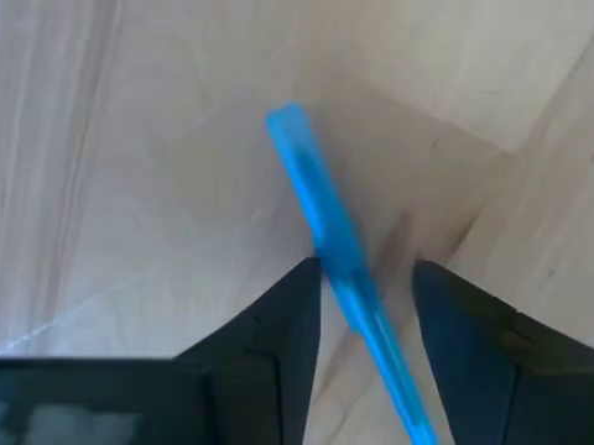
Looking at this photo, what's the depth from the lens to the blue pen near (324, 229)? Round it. 0.10 m.
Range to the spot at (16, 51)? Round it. 0.09 m.
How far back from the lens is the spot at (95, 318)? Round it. 0.12 m.
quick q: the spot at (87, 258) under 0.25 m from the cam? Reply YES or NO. YES.
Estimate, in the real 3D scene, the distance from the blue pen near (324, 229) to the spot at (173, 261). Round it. 0.04 m.
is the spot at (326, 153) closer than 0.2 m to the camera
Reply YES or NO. YES.
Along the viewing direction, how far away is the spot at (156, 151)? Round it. 0.10 m.
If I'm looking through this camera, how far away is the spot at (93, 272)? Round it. 0.11 m.
